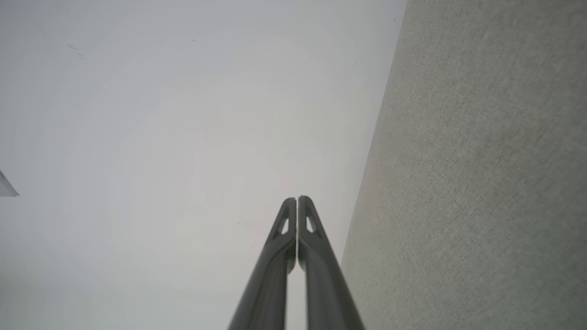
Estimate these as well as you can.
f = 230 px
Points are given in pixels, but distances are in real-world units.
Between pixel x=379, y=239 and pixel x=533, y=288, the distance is 8.1 inches.
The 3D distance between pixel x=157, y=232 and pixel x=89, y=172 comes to 8.8 inches.
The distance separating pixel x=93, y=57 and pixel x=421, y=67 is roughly 22.7 inches.
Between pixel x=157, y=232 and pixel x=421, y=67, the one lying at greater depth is pixel x=157, y=232.
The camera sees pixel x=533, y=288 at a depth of 4.6 inches.
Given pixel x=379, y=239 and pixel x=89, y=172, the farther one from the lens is pixel x=89, y=172.
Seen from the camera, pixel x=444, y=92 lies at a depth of 7.6 inches.
